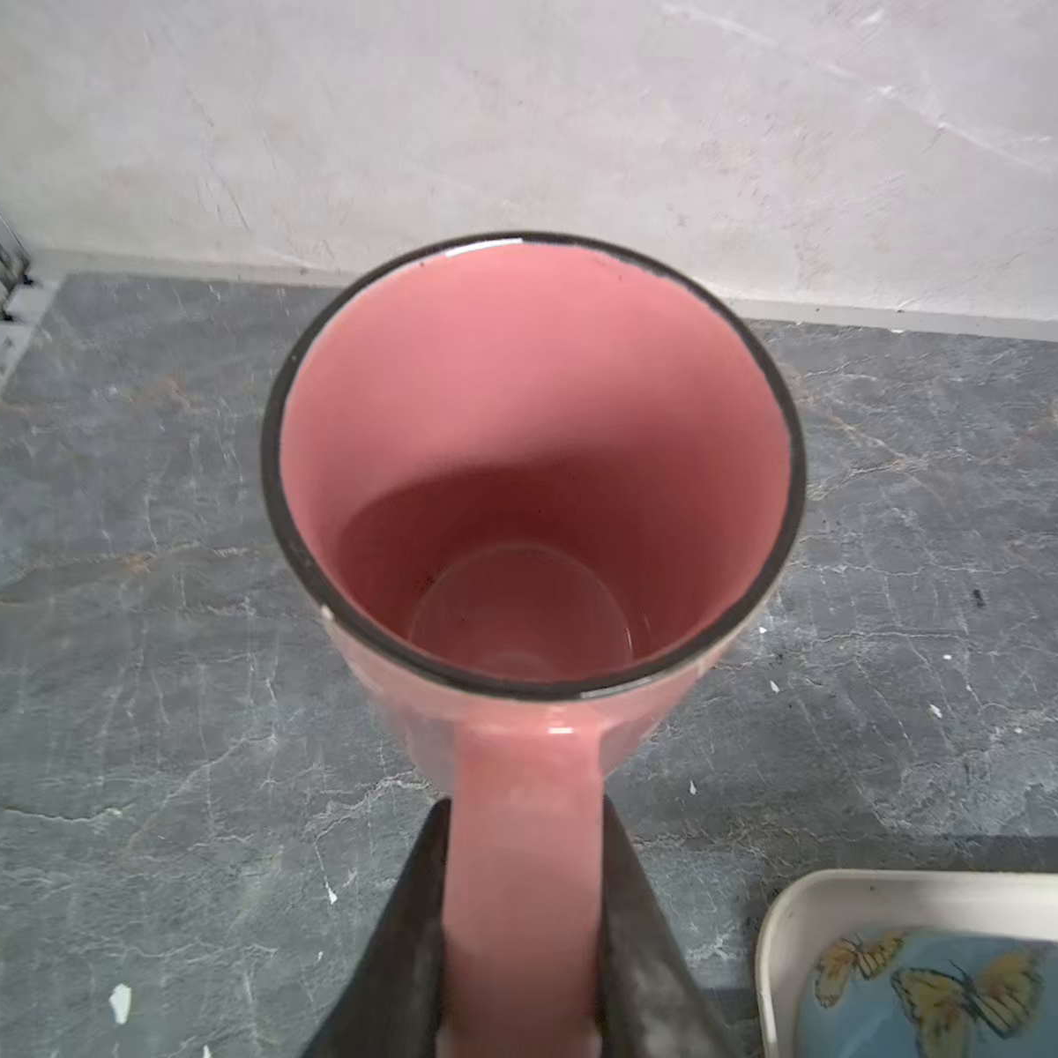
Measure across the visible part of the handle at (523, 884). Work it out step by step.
Physical size ≈ 1.8 cm
Edges: (445, 883), (601, 885)
Size in the image = √((601 − 445)² + (885 − 883)²) = 156 px
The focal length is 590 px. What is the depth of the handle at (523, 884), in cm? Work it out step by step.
Distance from the camera = focal length × physical size ÷ size in the image = 590 × 1.8 ÷ 156 = 6.8 cm
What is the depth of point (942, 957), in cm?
17.1
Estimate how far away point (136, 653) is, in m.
0.25
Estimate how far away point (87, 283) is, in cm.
35.5
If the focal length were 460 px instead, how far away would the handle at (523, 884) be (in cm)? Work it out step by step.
Distance from the camera = focal length × physical size ÷ size in the image = 460 × 1.8 ÷ 156 = 5.3 cm
